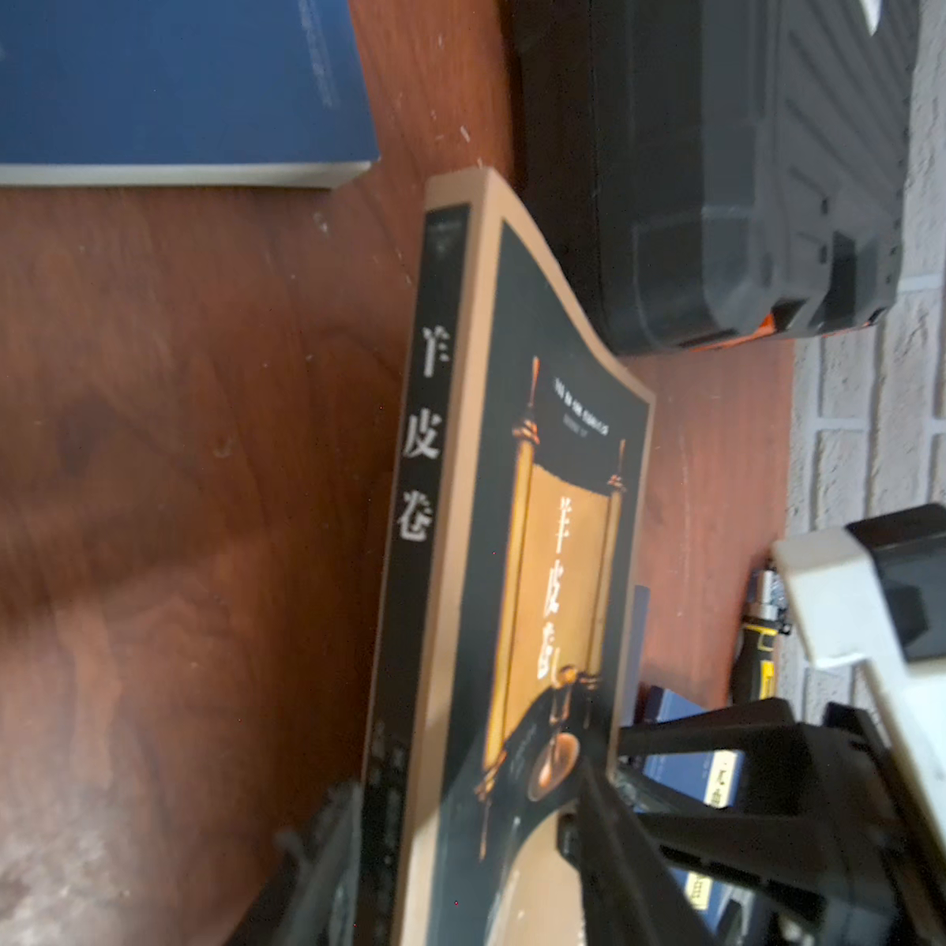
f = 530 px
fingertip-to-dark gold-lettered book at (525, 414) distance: 6.7 centimeters
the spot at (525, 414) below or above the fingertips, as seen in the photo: above
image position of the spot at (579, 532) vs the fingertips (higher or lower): higher
